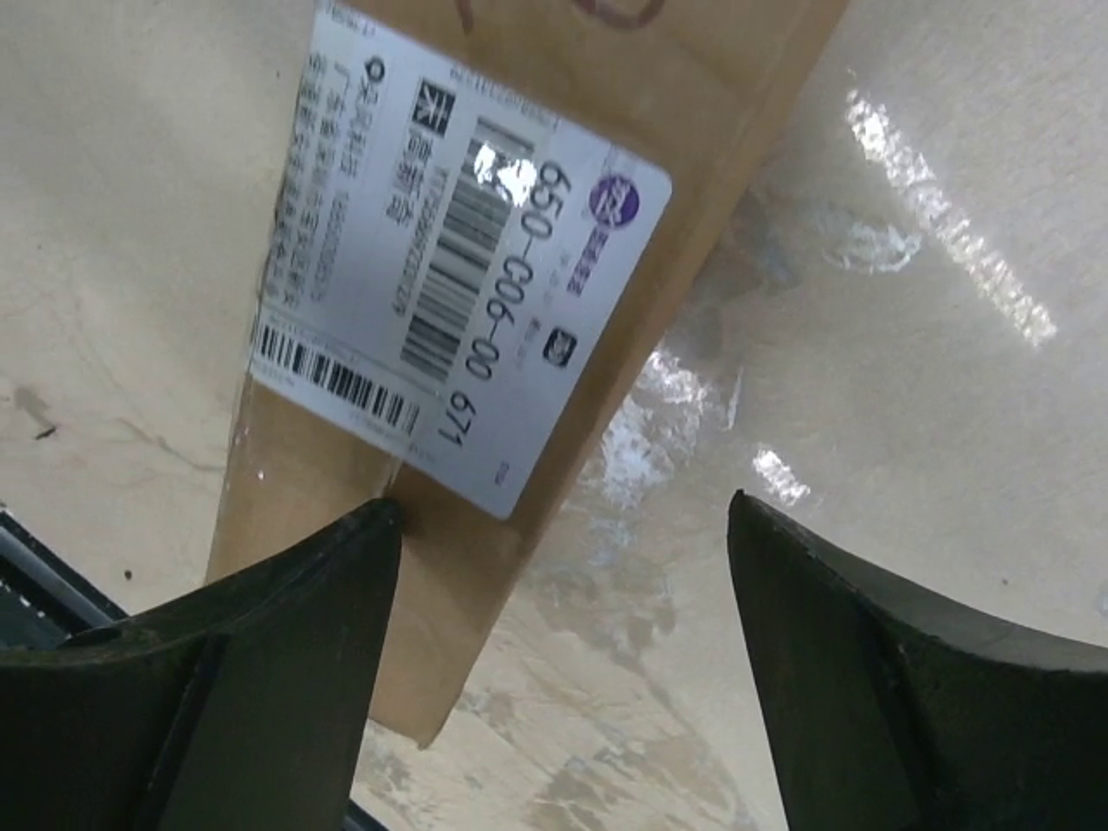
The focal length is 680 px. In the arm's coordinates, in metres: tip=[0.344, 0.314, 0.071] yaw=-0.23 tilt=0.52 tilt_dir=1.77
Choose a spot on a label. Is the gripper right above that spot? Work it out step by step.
Label: pixel (463, 232)
Where the gripper would land: (561, 508)
Gap right in the picture ≈ -0.014 m
Gap up in the picture ≈ 0.059 m
Picture right, in the arm's axes = (cos(yaw), sin(yaw)) = (cos(-0.23), sin(-0.23)) = (0.974, -0.228)
Picture up, in the arm's axes = (-sin(yaw), cos(yaw)) = (0.228, 0.974)
Move = gap right × picture right + gap up × picture up = -0.014 × (0.974, -0.228) + 0.059 × (0.228, 0.974) = (0.000, 0.061) m
Goal = tip + move = (0.344, 0.314) + (0.000, 0.061) = (0.344, 0.375) m
Length of the move = √(0.000² + 0.061²) = 0.061 m
Lined up (within 0.02 m)? 0.061 ≥ 0.02, so no
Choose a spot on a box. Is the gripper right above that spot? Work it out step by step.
Box: pixel (516, 173)
Where the gripper would land: (561, 508)
Gap right in the picture ≈ -0.003 m
Gap up in the picture ≈ 0.070 m
Picture right, in the arm's axes = (cos(yaw), sin(yaw)) = (cos(-0.23), sin(-0.23)) = (0.974, -0.228)
Picture up, in the arm's axes = (-sin(yaw), cos(yaw)) = (0.228, 0.974)
Move = gap right × picture right + gap up × picture up = -0.003 × (0.974, -0.228) + 0.070 × (0.228, 0.974) = (0.013, 0.069) m
Goal = tip + move = (0.344, 0.314) + (0.013, 0.069) = (0.357, 0.383) m
Length of the move = √(0.013² + 0.069²) = 0.070 m
Lined up (within 0.02 m)? 0.070 ≥ 0.02, so no
